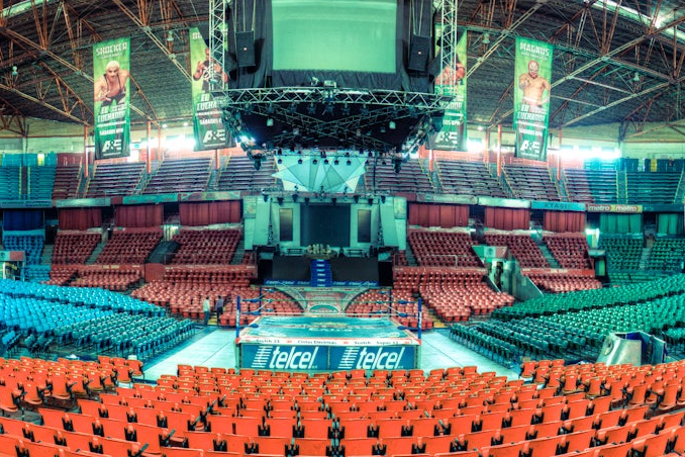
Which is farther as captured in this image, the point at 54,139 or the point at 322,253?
the point at 54,139

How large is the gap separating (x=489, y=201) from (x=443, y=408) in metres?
29.6

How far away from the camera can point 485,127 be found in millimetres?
40931

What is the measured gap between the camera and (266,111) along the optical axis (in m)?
15.0

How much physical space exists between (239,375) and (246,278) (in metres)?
19.1

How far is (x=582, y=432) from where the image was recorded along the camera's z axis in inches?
249

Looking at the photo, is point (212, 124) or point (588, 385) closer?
point (588, 385)

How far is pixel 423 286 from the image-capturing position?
29798 millimetres

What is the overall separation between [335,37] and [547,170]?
1329 inches

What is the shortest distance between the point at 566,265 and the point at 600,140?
43.3 ft

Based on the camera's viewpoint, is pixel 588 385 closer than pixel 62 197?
Yes

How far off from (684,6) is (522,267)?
18.0 m

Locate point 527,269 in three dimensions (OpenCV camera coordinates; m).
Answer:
(13.10, 2.88, 35.50)

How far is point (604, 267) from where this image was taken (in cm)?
3900

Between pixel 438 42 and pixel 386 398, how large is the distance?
9907 millimetres

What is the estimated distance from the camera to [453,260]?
1326 inches

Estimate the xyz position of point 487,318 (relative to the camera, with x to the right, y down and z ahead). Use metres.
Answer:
(7.32, 4.53, 25.40)

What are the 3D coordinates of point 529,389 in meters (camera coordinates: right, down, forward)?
(3.72, 3.18, 9.98)

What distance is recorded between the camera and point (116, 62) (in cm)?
2111

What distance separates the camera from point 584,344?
17.0 meters

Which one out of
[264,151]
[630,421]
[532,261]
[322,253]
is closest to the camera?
[630,421]

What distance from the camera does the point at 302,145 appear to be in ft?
59.4

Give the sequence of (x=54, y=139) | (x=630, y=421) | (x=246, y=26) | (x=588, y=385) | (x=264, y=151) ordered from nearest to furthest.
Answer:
(x=630, y=421) → (x=588, y=385) → (x=246, y=26) → (x=264, y=151) → (x=54, y=139)
